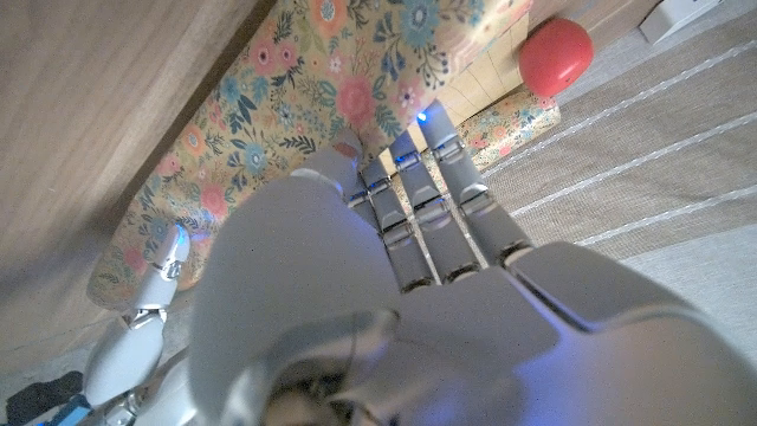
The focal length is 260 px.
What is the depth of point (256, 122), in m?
0.155
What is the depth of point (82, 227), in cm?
23.5
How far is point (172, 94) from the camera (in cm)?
16.4
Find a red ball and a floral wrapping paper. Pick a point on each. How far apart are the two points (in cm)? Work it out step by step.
Red ball: pixel (558, 49), depth ≈ 31.8 cm
Floral wrapping paper: pixel (345, 63), depth ≈ 12.0 cm
Offset in the image plane ≈ 26.8 cm
Depth offset = 31.8 − 12.0 = 19.8 cm
Total distance = √(offset in the image plane² + depth offset²) = √(26.8² + 19.8²) = 33.3 cm
